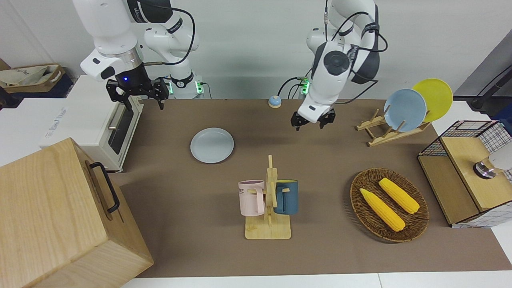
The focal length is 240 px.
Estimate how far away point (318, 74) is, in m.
0.657
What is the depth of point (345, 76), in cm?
63.5
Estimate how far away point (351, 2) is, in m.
0.734
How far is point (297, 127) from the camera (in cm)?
90.7
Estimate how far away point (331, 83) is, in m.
0.646
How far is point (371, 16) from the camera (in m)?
0.719
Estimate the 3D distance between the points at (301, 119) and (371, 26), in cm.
35.1
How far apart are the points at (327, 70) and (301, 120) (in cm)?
26.9
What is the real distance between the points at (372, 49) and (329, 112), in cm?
23.6
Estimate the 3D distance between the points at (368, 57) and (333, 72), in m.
0.135
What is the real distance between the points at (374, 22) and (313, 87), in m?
0.261
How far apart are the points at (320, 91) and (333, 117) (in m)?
0.204
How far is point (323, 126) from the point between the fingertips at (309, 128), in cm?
5.5
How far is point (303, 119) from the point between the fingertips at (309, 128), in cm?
7.2
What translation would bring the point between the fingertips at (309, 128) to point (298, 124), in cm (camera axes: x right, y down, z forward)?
-4.9, -1.0, -5.3
